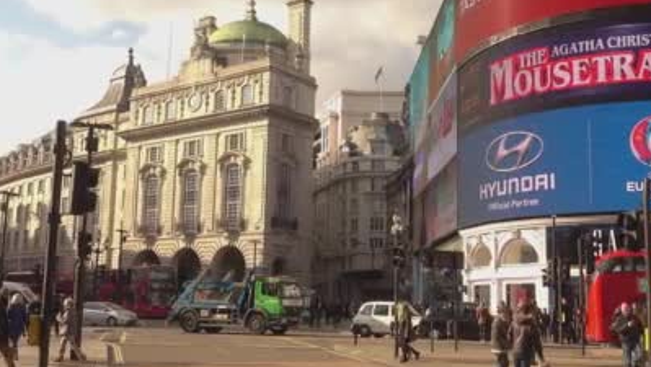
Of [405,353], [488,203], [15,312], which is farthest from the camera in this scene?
[488,203]

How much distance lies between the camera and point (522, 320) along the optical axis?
561 inches

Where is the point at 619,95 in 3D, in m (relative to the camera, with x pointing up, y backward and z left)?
(4.86, -41.63, -16.20)

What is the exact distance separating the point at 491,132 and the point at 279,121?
31684 mm

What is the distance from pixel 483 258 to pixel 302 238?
29880mm

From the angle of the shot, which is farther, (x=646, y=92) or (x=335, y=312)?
(x=335, y=312)

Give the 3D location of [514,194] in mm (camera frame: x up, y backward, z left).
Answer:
(-681, -45086, -11265)

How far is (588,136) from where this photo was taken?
42.2 meters

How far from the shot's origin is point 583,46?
4294 centimetres

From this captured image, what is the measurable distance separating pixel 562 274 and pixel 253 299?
16611 millimetres

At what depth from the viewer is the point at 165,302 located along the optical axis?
56.3m

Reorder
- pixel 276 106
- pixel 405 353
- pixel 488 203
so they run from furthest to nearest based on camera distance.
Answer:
pixel 276 106 > pixel 488 203 > pixel 405 353

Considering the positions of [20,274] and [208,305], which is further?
[20,274]

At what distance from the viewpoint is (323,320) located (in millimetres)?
74380

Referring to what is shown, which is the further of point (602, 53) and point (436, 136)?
point (436, 136)

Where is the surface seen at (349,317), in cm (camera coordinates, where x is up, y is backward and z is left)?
(-1226, -6991, -226)

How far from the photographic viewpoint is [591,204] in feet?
138

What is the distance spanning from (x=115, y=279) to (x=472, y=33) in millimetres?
33423

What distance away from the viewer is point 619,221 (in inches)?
556

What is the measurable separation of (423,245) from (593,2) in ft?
91.0

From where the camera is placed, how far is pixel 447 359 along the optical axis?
24165mm

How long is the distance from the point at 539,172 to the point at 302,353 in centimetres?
2305

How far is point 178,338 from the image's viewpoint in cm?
3369
